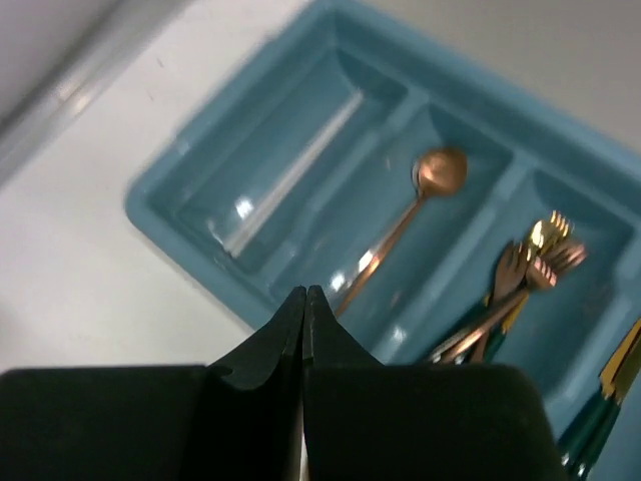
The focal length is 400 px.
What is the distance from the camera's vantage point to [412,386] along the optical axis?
3.3 centimetres

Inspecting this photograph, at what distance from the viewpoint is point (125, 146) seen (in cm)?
45.5

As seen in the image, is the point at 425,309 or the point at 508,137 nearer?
the point at 425,309

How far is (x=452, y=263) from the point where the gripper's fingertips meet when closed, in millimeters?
201

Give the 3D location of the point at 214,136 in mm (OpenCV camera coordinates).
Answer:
(-99, -98, 362)

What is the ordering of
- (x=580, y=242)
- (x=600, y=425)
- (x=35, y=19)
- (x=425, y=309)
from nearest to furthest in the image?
(x=425, y=309)
(x=600, y=425)
(x=580, y=242)
(x=35, y=19)

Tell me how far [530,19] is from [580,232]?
9.85 inches

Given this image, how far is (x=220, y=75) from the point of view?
47.5 centimetres

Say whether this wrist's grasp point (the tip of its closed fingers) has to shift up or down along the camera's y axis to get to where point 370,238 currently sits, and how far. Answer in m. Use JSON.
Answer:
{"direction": "up", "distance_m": 0.024}

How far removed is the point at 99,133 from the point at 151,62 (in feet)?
0.36

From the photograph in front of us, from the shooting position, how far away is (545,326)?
0.35m

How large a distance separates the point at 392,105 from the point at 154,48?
0.31m

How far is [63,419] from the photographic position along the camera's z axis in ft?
0.10

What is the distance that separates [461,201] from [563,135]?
10.3cm

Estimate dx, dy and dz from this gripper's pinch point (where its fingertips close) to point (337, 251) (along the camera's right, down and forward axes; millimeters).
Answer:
(20, -12, 242)

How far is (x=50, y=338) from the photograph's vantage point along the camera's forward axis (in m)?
0.40

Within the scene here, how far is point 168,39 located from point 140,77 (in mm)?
63

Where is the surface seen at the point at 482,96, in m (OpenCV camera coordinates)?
(0.145, -0.133, 0.356)

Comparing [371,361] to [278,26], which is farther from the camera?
[278,26]

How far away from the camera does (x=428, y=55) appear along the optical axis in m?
0.36

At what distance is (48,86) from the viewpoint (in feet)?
1.64

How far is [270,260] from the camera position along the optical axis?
1.158 feet

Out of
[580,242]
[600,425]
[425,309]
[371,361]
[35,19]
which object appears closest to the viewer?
[371,361]

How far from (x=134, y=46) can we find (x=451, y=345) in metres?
0.52

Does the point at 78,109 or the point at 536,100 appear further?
the point at 78,109

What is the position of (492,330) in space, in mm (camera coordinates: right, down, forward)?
(154, 79, 358)

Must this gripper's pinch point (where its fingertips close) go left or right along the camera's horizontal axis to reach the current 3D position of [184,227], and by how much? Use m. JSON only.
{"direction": "left", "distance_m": 0.121}
